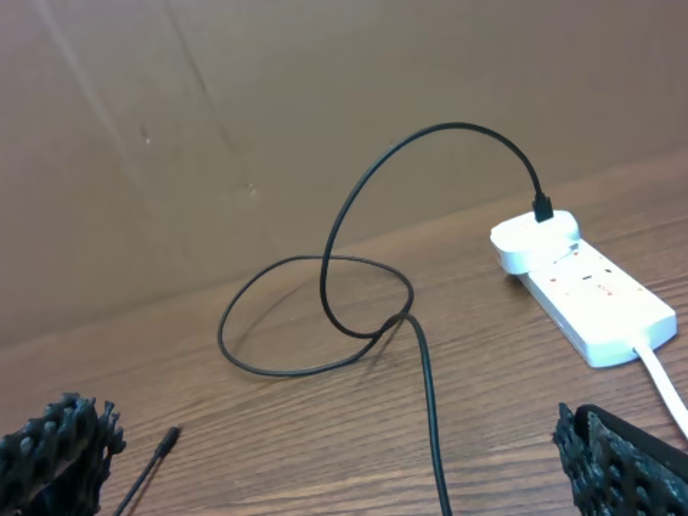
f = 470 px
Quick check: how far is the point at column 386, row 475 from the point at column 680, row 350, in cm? Around 20.8 cm.
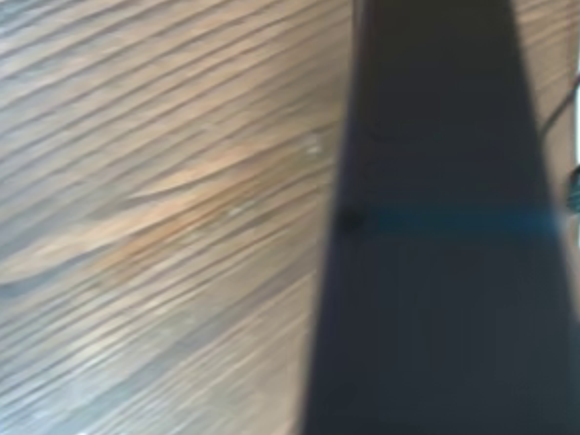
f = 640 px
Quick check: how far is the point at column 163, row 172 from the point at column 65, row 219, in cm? Around 4.4 cm.
